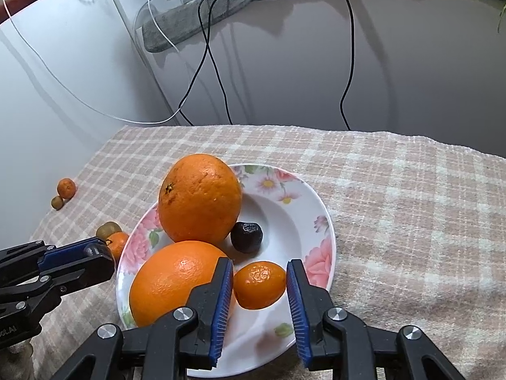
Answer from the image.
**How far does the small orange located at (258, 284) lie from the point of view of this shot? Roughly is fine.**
about 12 cm

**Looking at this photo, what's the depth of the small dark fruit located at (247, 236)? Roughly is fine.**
about 19 cm

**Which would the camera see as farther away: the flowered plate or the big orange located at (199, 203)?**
the flowered plate

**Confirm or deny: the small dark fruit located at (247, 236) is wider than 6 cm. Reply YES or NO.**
NO

